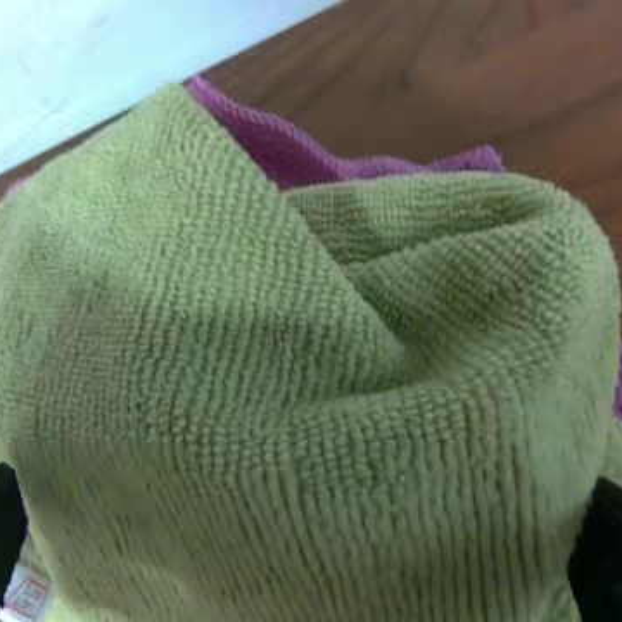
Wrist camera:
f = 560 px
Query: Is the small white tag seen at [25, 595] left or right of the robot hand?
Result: Left
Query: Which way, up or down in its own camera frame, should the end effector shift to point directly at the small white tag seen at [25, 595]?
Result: Down
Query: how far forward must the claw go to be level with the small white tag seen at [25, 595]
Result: Around 1.6 cm
